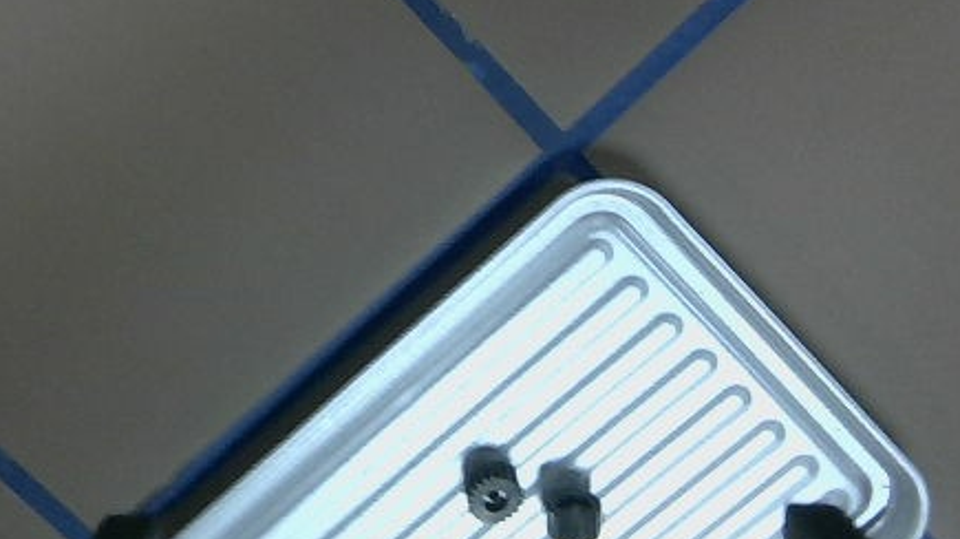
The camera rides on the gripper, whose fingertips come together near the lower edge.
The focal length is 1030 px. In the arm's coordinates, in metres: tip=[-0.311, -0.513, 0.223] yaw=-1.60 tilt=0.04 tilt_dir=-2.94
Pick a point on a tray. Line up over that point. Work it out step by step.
Tray: at (625, 299)
Spot straight below the gripper: (416, 229)
Offset right in the picture ≈ 0.077 m
Offset up in the picture ≈ -0.028 m
Picture right, in the arm's axes = (cos(yaw), sin(yaw)) = (cos(-1.60), sin(-1.60)) = (-0.029, -1.000)
Picture up, in the arm's axes = (-sin(yaw), cos(yaw)) = (1.000, -0.029)
Move = offset right · picture right + offset up · picture up = 0.077 · (-0.029, -1.000) + (-0.028) · (1.000, -0.029) = (-0.030, -0.076) m
Goal = tip + move = (-0.311, -0.513) + (-0.030, -0.076) = (-0.341, -0.589) m
Length of the move = √((-0.030)² + (-0.076)²) = 0.082 m
Already lined up (within 0.02 m)? 0.082 ≥ 0.02, so no
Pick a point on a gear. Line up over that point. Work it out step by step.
Gear: at (491, 480)
Spot straight below the gripper: (416, 229)
Offset right in the picture ≈ 0.027 m
Offset up in the picture ≈ -0.096 m
Picture right, in the arm's axes = (cos(yaw), sin(yaw)) = (cos(-1.60), sin(-1.60)) = (-0.029, -1.000)
Picture up, in the arm's axes = (-sin(yaw), cos(yaw)) = (1.000, -0.029)
Move = offset right · picture right + offset up · picture up = 0.027 · (-0.029, -1.000) + (-0.096) · (1.000, -0.029) = (-0.097, -0.024) m
Goal = tip + move = (-0.311, -0.513) + (-0.097, -0.024) = (-0.408, -0.537) m
Length of the move = √((-0.097)² + (-0.024)²) = 0.100 m
Already lined up (within 0.02 m)? 0.100 ≥ 0.02, so no
